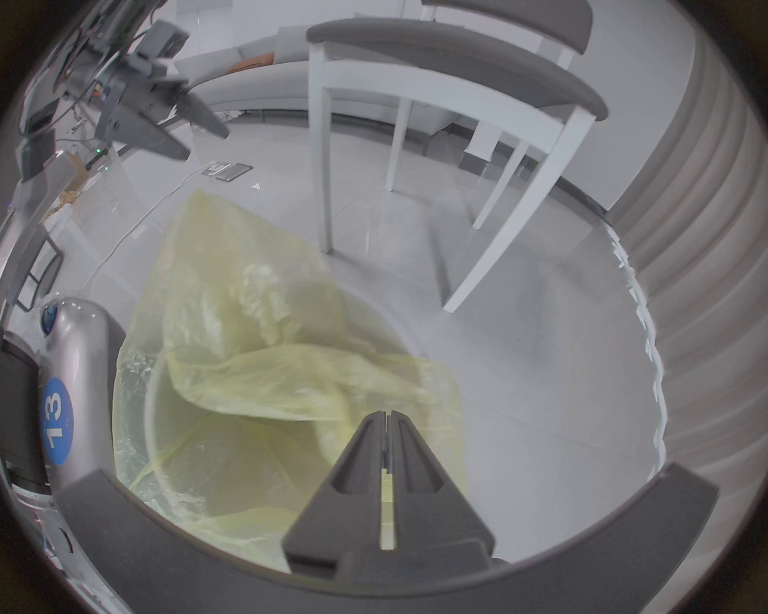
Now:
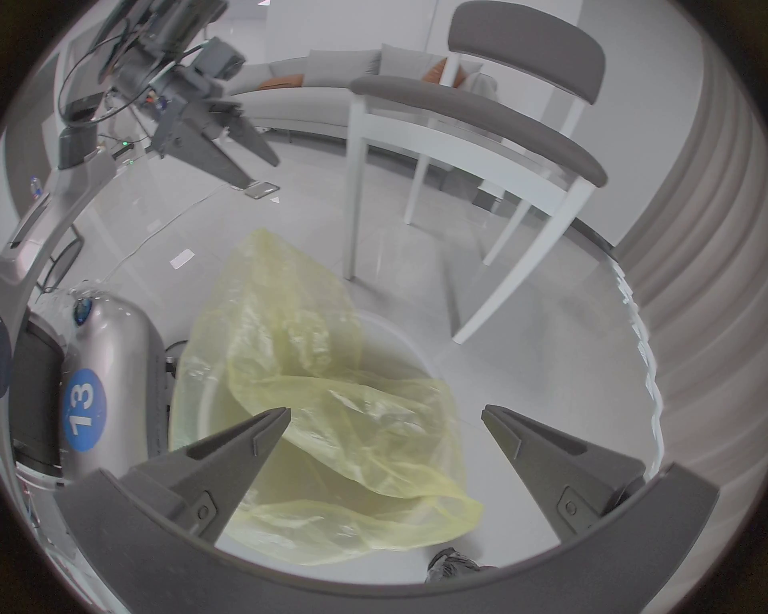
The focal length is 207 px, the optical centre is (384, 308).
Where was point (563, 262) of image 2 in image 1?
[559, 224]
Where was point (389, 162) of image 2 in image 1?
[367, 131]
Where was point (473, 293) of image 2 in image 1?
[463, 258]
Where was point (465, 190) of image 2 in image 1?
[451, 154]
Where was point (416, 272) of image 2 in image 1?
[400, 240]
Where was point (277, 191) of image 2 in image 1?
[250, 171]
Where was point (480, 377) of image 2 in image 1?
[474, 348]
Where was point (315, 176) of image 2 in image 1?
[289, 152]
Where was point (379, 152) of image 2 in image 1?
[355, 121]
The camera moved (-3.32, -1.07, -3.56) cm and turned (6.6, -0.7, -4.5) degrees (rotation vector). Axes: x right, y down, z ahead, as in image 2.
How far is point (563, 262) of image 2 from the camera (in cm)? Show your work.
In image 1: (559, 224)
Lens distortion: too large to triangulate
Estimated depth ≈ 89.5 cm
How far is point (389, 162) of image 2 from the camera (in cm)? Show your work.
In image 1: (367, 131)
Lens distortion: too large to triangulate
Estimated depth ≈ 120.7 cm
